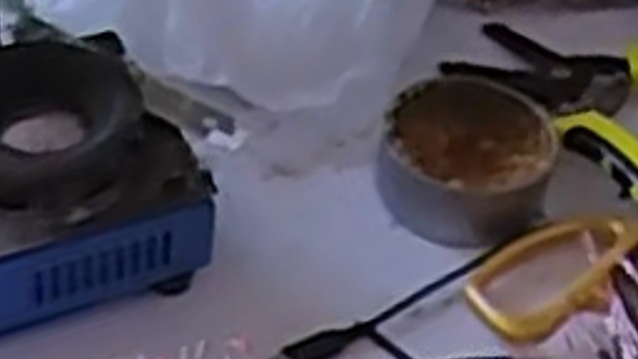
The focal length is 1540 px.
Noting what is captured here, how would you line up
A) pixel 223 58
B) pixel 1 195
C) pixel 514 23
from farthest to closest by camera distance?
pixel 514 23
pixel 223 58
pixel 1 195

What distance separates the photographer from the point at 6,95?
1.627 ft

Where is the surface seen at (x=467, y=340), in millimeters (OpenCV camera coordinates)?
(49, 54, 520)

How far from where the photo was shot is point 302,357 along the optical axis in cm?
51.7

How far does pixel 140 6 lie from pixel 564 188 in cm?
17.5

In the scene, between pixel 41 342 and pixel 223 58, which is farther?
pixel 223 58

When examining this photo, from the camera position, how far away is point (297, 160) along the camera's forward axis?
579 millimetres

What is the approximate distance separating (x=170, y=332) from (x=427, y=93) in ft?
0.441

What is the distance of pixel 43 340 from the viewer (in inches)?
20.34

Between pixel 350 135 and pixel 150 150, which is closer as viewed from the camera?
pixel 150 150

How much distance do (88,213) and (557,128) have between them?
0.189 metres

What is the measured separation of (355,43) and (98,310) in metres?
0.137

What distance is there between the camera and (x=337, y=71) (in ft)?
1.878

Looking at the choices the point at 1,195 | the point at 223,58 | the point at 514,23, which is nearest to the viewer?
the point at 1,195

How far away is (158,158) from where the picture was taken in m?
0.513

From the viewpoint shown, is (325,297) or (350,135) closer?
(325,297)

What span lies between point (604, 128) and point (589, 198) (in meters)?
0.026

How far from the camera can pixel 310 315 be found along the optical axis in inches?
20.93

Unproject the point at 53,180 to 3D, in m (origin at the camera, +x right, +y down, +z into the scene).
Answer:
(-0.087, 0.000, 0.503)

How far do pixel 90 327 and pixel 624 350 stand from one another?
0.178m

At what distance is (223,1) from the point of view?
584 millimetres

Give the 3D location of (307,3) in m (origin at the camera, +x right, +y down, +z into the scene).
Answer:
(-0.004, -0.065, 0.571)

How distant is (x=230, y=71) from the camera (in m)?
0.581
